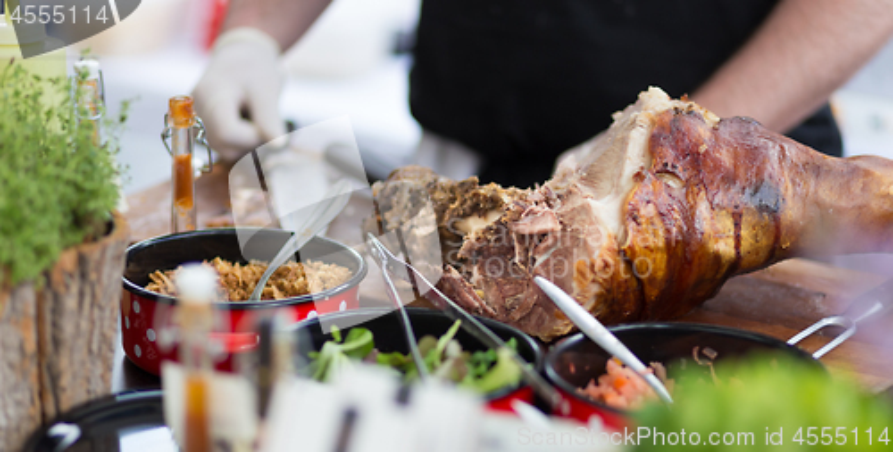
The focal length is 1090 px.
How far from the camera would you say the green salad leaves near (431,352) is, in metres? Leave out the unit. 0.836
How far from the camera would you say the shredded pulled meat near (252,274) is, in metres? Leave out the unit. 1.056
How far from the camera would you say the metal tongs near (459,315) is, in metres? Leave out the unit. 0.880
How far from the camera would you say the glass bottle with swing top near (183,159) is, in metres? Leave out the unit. 1.168
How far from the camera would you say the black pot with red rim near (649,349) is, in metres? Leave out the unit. 0.919
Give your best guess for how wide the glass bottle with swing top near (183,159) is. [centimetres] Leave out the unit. 3.8
